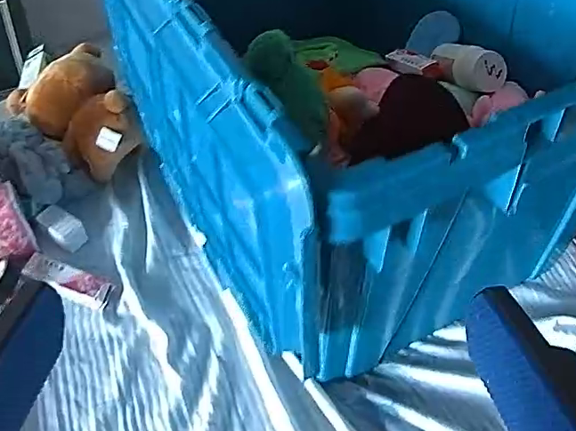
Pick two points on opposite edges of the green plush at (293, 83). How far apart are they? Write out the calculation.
Actual span ≈ 9.5 cm
Opposite edges: (255, 38), (327, 123)
Apparent span = √((327 - 255)² + (123 - 38)²) = 111 px
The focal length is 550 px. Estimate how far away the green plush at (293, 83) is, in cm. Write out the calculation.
Depth = focal length × actual span / apparent span = 550 × 9.5 / 111 = 47.1 cm
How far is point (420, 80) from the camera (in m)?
0.518
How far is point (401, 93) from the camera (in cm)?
51.0
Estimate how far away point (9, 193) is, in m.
0.541
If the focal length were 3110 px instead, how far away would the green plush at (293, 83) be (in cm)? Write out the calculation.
Depth = focal length × actual span / apparent span = 3110 × 9.5 / 111 = 266.2 cm
